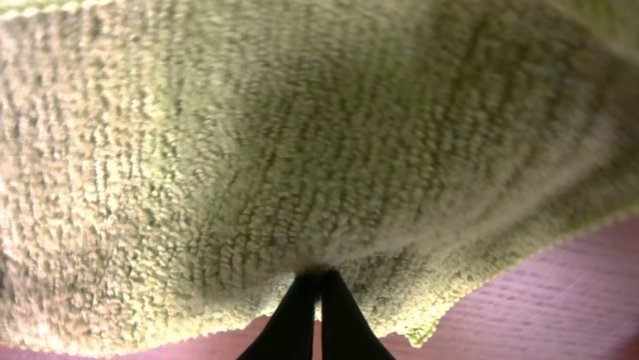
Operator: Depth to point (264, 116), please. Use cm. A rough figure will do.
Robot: 6 centimeters.
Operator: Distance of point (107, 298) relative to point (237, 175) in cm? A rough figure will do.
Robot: 5 centimeters.
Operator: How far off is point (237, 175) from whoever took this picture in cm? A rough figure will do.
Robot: 7 centimeters.
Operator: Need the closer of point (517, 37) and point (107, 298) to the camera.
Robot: Point (517, 37).
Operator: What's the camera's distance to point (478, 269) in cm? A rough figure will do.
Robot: 10 centimeters.
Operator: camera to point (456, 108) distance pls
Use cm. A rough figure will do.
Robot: 7 centimeters.
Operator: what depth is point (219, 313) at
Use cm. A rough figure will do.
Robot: 9 centimeters.
